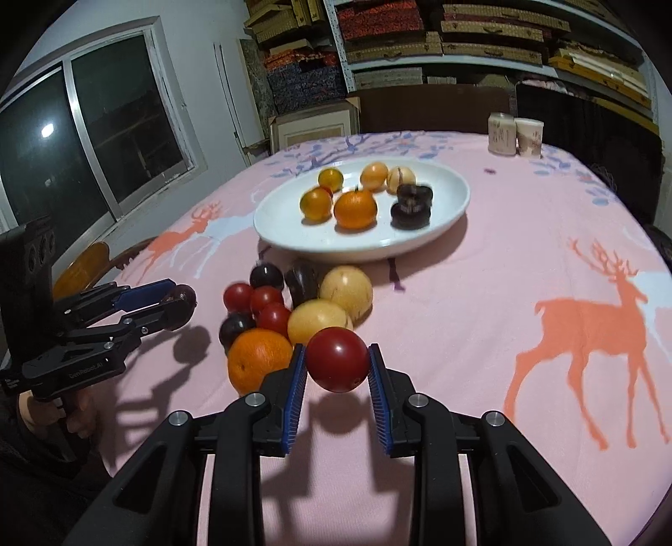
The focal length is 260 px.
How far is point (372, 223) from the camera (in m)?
0.276
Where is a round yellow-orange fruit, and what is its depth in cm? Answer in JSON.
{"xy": [260, 351], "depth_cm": 14.1}
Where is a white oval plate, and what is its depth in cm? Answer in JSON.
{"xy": [278, 216], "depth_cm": 31.9}
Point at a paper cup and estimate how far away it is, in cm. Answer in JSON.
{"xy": [528, 129], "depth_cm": 35.0}
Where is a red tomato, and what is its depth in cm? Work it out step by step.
Location: (337, 357)
Opposite edges: (313, 335), (360, 383)
Apparent span = √((360 - 313)² + (383 - 335)²) = 67 px
Real span ≈ 3.0 cm
Distance = focal length × real span / apparent span = 260 × 3.0 / 67 = 11.6 cm
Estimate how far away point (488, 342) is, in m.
0.153
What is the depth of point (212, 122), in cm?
118.8
